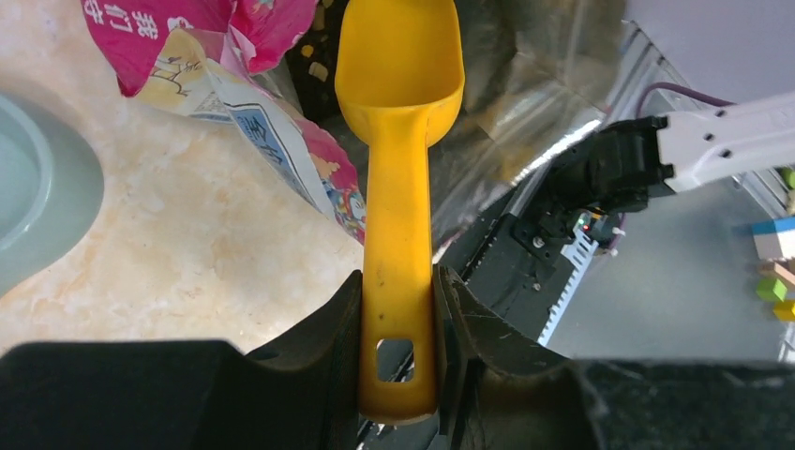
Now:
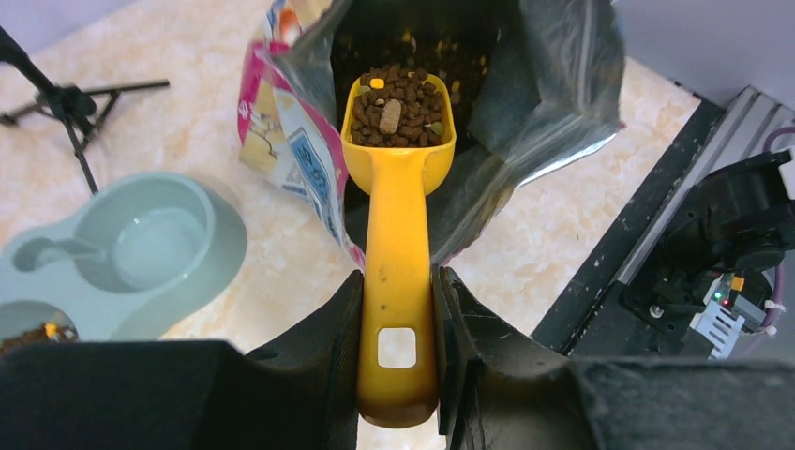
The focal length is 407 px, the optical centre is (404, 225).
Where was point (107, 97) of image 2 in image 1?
out of view
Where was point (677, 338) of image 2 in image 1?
[550, 264]
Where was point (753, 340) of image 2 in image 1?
[600, 260]
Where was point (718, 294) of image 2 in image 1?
[582, 221]
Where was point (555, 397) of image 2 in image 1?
on the gripper
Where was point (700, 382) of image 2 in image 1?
on the gripper
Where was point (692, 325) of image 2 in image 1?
[562, 252]
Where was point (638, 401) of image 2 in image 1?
on the gripper
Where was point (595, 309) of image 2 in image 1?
[489, 240]
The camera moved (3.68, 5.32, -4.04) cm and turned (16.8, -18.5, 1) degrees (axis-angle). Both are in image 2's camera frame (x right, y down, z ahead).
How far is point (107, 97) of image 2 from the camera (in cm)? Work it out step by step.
Same point in image 1: out of view, so can't triangulate
Depth ≈ 50.0 cm
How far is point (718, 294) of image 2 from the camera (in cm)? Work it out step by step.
Same point in image 1: (582, 221)
Lens distortion: small
Corrected for the turn = (582, 221) rotated by (-16.8, 18.5, -1) degrees = (788, 353)
Disparity in x = 788 − 718 = 70 px
Pixels from centre = 788 − 404 = 384 px
Depth = (focal length × move right − pixels from centre × move ahead) / disparity = (407 × 3.68 − 384 × (-4.04)) / 70 = (1497.76 − (-1551.36)) / 70 = 3049.12 / 70 = 43.6 cm
